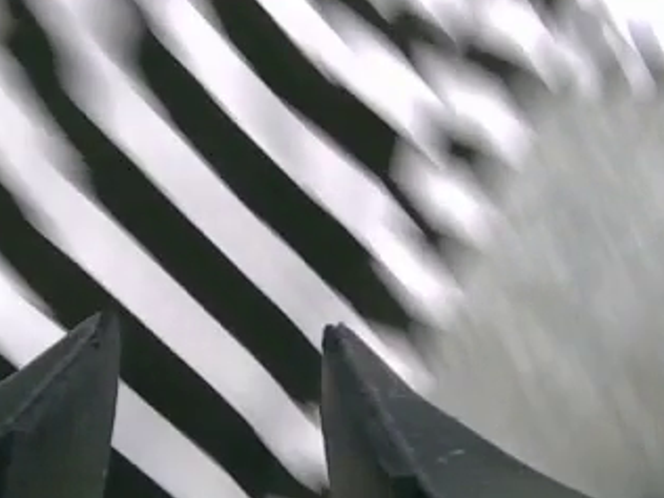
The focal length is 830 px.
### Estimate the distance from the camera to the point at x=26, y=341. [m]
Approximately 0.259 meters

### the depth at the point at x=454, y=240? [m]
Approximately 0.367 meters

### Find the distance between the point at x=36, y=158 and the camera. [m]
Approximately 0.259 meters

